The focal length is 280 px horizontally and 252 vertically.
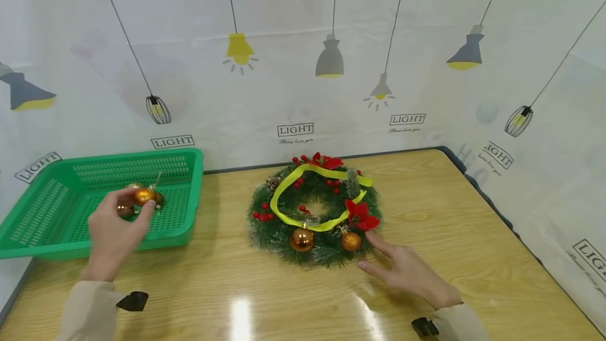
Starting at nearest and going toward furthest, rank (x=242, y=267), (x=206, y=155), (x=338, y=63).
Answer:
(x=242, y=267), (x=338, y=63), (x=206, y=155)

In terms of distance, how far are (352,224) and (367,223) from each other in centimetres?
3.3

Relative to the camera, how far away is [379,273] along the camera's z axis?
45.2cm

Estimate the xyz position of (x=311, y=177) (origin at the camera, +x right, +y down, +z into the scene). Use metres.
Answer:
(0.021, 0.019, 0.678)

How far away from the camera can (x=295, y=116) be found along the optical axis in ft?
2.23

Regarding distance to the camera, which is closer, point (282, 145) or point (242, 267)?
point (242, 267)

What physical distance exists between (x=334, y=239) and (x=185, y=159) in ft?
1.35

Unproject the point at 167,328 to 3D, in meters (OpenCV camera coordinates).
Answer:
(-0.229, 0.295, 0.454)

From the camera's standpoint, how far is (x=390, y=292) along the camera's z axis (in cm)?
50.7

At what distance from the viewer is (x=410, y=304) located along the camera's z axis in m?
0.49

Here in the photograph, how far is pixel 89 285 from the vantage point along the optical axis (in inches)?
13.42

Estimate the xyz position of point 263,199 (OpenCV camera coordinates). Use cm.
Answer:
(-8.5, 7.0, 59.6)

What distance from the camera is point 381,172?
28.56 inches

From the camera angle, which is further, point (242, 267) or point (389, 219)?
point (389, 219)

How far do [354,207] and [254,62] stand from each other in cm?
38.5

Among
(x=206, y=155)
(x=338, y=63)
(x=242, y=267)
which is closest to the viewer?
(x=242, y=267)

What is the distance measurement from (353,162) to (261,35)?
40.7cm

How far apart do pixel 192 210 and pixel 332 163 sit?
0.32 metres

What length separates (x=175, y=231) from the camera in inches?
19.43

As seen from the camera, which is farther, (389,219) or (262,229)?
(389,219)

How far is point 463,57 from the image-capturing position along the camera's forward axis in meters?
0.61

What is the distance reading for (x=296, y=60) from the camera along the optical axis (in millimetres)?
587

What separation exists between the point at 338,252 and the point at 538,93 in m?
0.49
